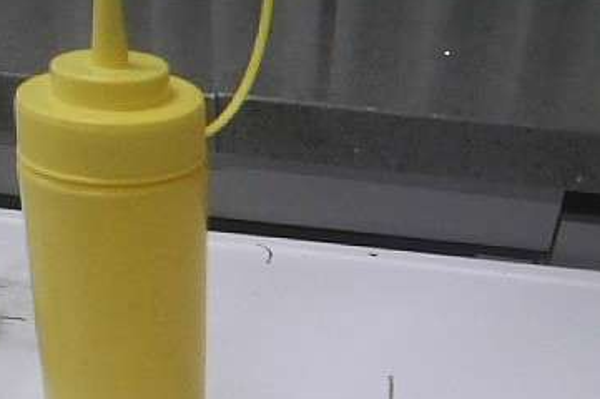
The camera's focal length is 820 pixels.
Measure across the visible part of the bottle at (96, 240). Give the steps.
Actual size: about 5.9 cm
Opposite edges: (26, 243), (204, 236)
Size in pixels = sqrt((204 - 26)^2 + (243 - 236)^2) = 178 px
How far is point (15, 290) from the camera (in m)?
0.475
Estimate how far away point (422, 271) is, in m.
0.528
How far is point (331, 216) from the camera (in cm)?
55.2
